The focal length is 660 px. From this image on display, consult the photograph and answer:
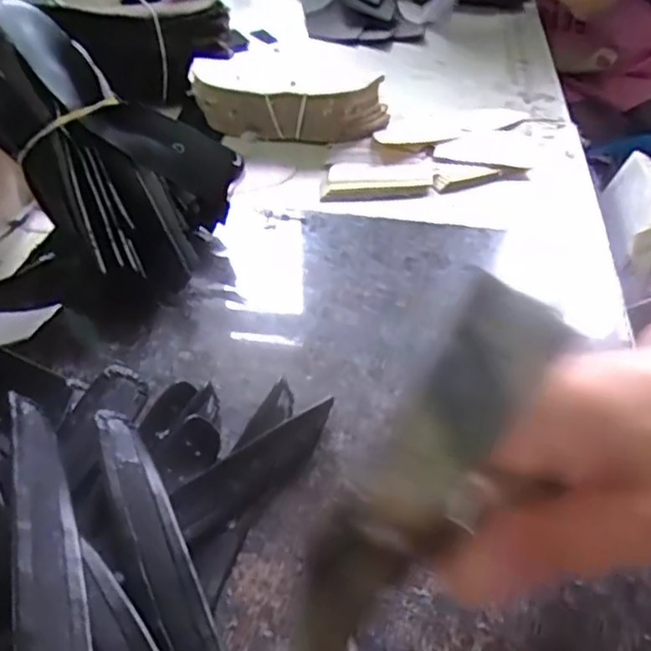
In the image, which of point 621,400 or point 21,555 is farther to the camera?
point 21,555

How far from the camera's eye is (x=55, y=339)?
347 millimetres

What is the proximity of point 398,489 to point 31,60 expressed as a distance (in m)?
0.373

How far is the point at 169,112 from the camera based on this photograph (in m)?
0.633

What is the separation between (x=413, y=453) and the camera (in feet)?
0.471

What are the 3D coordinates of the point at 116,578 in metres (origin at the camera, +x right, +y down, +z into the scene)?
(-0.075, 0.091, 0.235)

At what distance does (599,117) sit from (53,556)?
3.025 ft

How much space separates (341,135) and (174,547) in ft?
1.312

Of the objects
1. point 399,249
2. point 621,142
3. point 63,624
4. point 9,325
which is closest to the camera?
point 63,624

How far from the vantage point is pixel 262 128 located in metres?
0.569

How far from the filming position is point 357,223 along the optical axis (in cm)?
43.3

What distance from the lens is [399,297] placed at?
1.251 feet

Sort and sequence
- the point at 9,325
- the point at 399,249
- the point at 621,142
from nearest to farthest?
1. the point at 9,325
2. the point at 399,249
3. the point at 621,142

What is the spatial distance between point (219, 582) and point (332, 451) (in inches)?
3.05

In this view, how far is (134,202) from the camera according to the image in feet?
1.241

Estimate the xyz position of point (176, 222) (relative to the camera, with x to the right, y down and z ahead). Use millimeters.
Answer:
(-85, -59, 375)

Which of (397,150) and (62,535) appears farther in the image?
(397,150)

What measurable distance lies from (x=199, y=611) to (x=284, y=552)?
0.146 feet

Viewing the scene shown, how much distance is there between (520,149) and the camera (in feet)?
1.784

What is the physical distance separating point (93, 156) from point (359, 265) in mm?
170

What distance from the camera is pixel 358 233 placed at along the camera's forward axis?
1.398 feet

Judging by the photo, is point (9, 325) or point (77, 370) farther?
point (77, 370)

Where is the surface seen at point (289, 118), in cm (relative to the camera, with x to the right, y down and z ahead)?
(-3.1, -17.6, 55.6)
